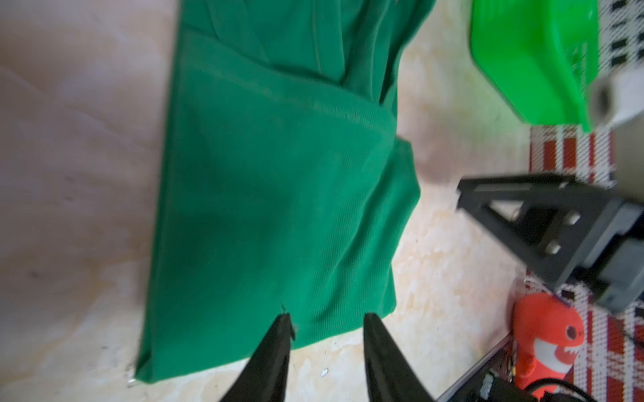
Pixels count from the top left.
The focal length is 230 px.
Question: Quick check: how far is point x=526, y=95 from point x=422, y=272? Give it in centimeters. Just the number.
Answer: 35.7

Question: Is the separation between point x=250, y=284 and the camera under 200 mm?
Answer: Yes

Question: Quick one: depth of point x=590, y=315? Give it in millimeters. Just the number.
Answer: 476

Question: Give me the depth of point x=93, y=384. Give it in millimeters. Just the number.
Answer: 112

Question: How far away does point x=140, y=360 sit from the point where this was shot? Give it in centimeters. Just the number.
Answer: 12.2

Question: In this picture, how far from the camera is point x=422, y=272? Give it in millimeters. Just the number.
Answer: 280

